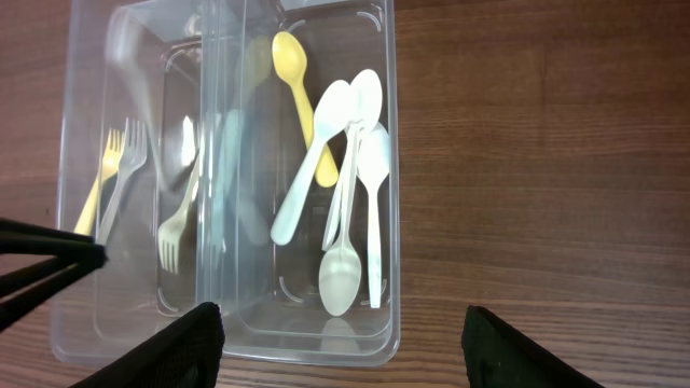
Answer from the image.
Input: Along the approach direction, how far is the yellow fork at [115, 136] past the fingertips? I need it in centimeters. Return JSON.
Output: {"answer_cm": 30.8}
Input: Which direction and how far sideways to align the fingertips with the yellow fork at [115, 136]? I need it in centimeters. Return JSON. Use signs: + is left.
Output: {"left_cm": 25.6}
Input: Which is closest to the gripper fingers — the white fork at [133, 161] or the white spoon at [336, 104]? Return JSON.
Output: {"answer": "white spoon"}
